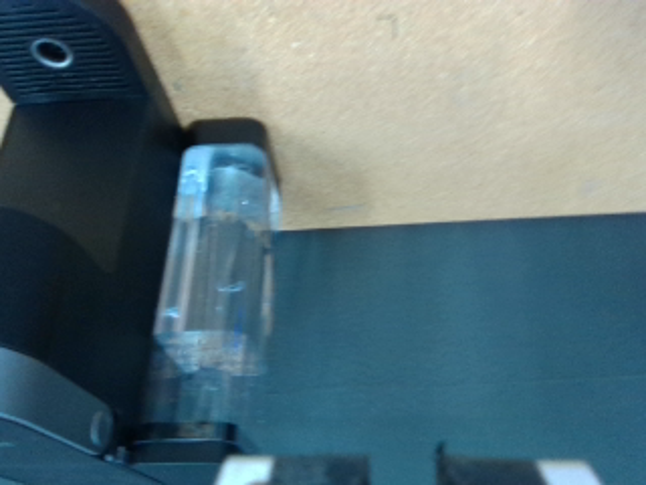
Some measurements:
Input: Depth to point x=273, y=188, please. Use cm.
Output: Close to 62.1 cm.
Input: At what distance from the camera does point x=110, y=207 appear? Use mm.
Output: Somewhere near 457 mm.
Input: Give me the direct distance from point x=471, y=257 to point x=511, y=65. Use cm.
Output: Somewhere around 26.0 cm.
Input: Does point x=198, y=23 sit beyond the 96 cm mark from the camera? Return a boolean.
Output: False
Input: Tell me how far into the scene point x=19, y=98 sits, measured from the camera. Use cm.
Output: I'd estimate 51.0 cm.
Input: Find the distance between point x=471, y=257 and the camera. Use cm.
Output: The camera is 71.7 cm from point x=471, y=257.
